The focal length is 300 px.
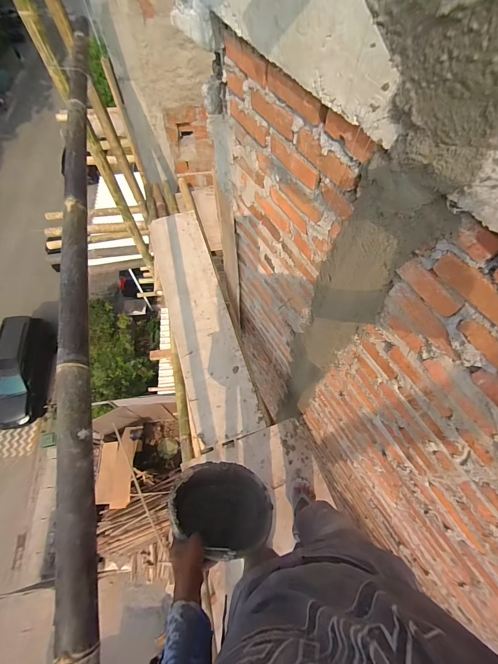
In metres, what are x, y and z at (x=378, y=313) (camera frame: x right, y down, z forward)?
(0.339, -0.048, 0.785)

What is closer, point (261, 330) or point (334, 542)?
point (334, 542)

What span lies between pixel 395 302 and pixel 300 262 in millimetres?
388

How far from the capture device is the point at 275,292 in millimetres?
1354

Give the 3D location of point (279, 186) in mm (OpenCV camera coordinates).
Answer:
(94, -446, 924)

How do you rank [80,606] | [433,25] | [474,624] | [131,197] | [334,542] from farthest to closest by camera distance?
[131,197] → [474,624] → [334,542] → [80,606] → [433,25]

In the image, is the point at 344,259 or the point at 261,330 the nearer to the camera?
the point at 344,259

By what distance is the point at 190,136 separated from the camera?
230.1 centimetres

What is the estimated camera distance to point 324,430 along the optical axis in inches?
66.00

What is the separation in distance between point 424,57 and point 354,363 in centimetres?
89.2

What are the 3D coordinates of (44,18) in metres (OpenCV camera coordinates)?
(-0.995, -1.527, 1.464)

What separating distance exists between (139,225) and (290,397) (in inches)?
63.80

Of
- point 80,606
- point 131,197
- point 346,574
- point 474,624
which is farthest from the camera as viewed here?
point 131,197

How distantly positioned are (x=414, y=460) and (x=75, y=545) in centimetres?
94.7

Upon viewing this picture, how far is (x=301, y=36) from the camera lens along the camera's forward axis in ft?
1.902

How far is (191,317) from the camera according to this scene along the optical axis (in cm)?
178.0

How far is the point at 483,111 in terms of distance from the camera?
8.14 inches

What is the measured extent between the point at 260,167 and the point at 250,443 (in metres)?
1.204

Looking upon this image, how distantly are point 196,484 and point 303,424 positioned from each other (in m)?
1.275

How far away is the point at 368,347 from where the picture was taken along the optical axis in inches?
35.07

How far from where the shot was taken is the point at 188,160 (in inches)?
95.50

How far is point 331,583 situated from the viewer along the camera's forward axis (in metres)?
0.366

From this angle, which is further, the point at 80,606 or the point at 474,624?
the point at 474,624
